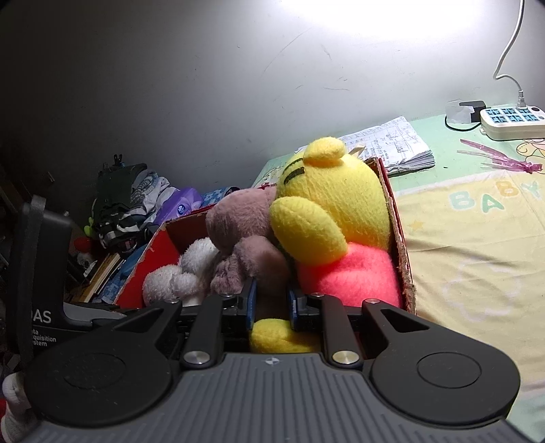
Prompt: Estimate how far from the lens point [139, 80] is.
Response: 25.1 inches.

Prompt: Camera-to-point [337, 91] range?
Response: 21.2 inches.

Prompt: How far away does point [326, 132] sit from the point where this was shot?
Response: 24.4 inches.

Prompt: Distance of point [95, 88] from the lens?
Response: 27.0 inches.

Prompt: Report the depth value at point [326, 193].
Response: 5.9 inches.

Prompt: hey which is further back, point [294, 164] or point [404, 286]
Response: Point [294, 164].

